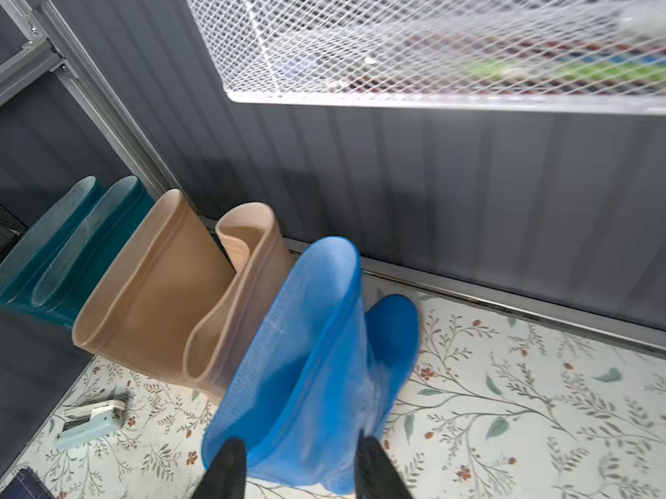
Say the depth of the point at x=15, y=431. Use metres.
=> Its depth is about 0.569 m.
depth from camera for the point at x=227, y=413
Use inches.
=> Its depth is about 8.6 in.
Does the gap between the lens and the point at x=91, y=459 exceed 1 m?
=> no
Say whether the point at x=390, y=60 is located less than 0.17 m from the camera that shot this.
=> no
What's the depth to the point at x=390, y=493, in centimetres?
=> Maybe 7.2 cm.
